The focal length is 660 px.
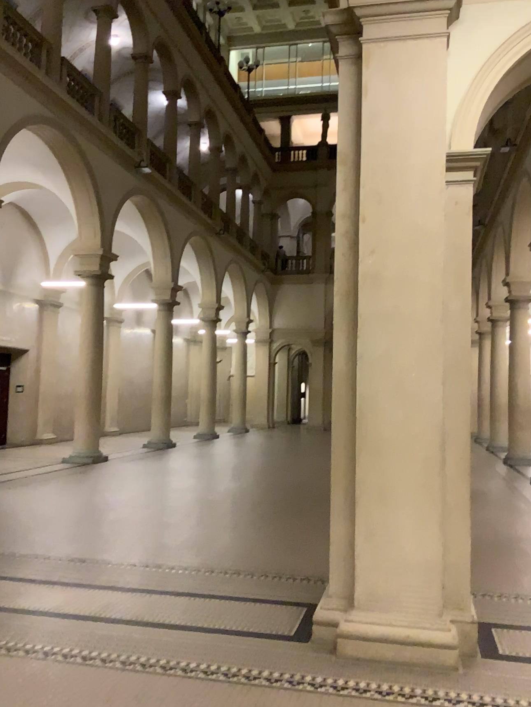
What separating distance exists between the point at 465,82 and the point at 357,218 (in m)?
1.16

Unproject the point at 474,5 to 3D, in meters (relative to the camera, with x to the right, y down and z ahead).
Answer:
(1.39, -2.31, 4.31)

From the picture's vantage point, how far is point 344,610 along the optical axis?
162 inches

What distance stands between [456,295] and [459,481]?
1.17 metres

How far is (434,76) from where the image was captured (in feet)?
13.7

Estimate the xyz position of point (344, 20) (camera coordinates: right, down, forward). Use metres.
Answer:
(0.54, -2.28, 4.47)

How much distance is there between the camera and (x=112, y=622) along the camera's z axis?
4519 mm

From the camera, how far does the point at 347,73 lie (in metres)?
4.51

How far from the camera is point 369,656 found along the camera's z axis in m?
3.96

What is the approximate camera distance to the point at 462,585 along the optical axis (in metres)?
4.01

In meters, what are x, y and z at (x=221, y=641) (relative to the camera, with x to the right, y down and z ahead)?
(-0.28, 1.84, 4.23)

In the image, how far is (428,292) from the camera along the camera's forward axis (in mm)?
4105

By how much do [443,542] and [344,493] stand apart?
66cm

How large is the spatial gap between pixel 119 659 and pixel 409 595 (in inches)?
69.8

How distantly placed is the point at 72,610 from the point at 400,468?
2551 mm

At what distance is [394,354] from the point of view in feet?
13.5

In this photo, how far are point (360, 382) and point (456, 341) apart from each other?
666mm

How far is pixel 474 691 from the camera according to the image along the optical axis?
360cm
